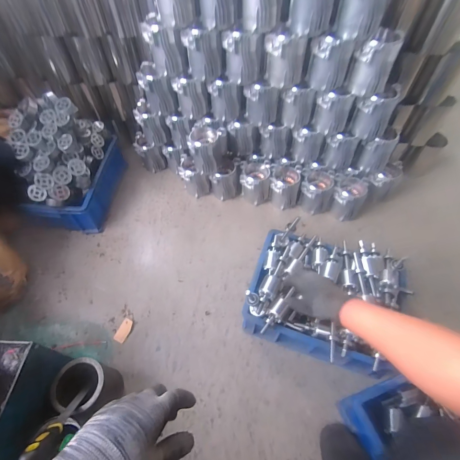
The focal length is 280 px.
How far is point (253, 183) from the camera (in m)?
1.024
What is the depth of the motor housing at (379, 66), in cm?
76.3
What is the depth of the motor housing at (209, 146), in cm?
98.0
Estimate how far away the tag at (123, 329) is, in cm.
82.2
